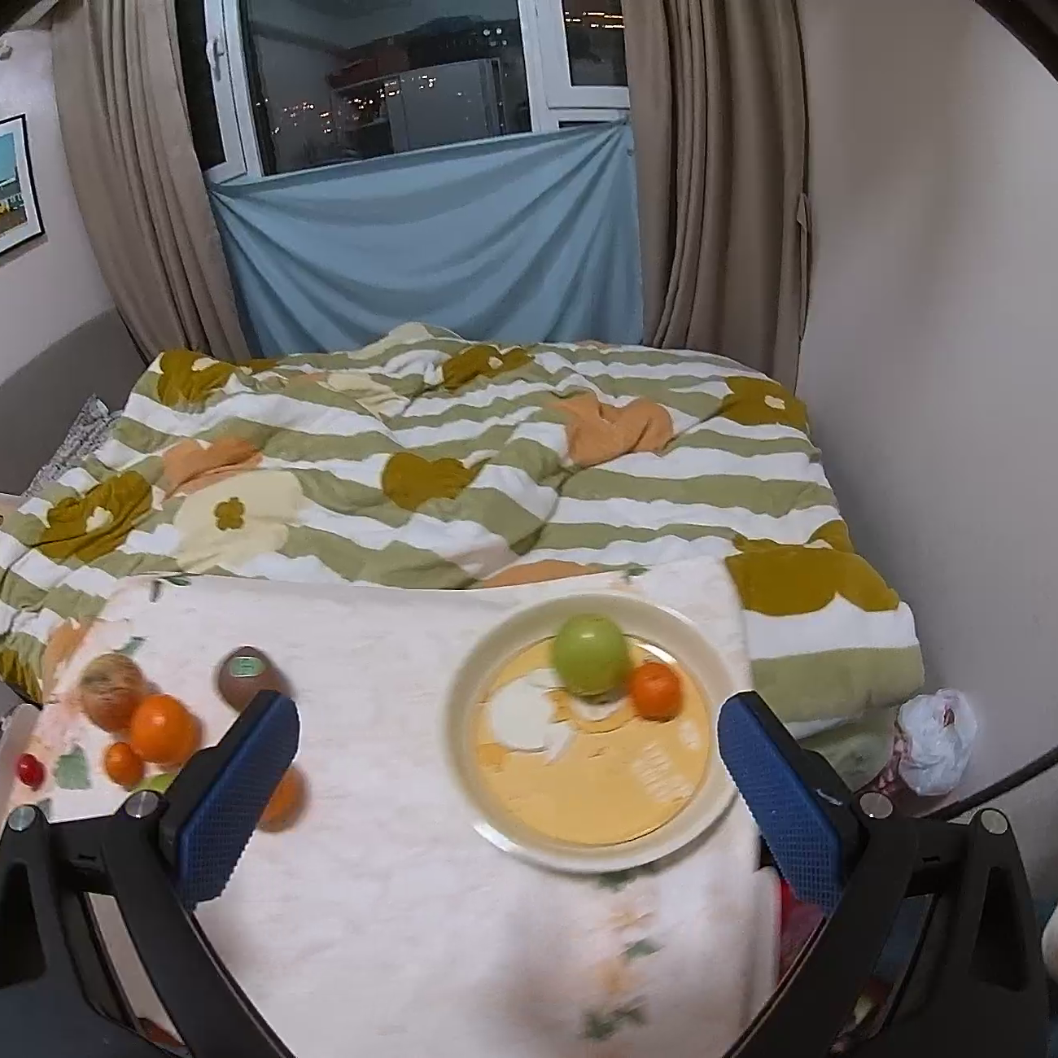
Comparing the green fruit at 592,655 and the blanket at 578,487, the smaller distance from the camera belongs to the green fruit.
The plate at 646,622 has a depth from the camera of 35.2 cm.
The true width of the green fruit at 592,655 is 4.9 cm.
